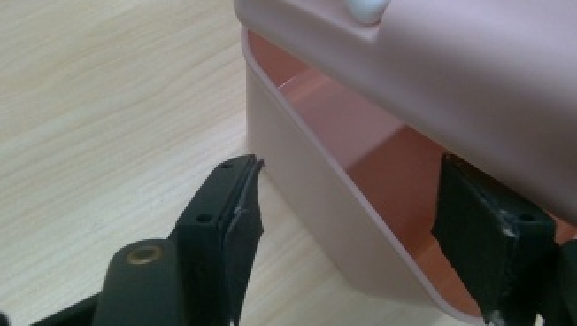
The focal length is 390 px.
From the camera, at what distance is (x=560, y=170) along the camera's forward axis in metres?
0.07

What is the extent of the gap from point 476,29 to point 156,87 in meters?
0.24

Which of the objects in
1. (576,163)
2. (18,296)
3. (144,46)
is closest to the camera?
(576,163)

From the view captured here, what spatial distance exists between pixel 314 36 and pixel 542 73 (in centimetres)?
7.3

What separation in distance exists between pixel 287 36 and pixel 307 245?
0.16m

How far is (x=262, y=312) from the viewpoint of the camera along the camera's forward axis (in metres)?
0.24

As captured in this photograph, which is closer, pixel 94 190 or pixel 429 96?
pixel 429 96

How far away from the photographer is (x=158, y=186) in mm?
258

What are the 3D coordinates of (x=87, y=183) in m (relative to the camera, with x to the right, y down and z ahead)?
(-0.128, 0.013, 0.253)

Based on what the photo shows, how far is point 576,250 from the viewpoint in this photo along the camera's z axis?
0.07m

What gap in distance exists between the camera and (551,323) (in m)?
0.07

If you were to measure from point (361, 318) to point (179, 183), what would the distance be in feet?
0.49

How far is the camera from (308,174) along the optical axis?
19.1 centimetres

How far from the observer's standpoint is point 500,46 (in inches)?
2.69

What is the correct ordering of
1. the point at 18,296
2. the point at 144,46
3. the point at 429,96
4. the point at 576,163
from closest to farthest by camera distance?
the point at 576,163 < the point at 429,96 < the point at 18,296 < the point at 144,46

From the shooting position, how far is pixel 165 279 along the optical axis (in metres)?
0.06

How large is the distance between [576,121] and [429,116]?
30mm

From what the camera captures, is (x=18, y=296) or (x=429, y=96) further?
(x=18, y=296)

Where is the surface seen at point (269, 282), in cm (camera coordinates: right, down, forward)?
(-1.2, 7.7, 25.0)

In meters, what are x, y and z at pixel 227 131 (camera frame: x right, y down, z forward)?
(-0.043, -0.022, 0.275)

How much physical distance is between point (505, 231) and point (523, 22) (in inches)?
1.53

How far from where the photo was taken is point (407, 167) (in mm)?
281

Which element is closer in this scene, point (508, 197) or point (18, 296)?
point (508, 197)
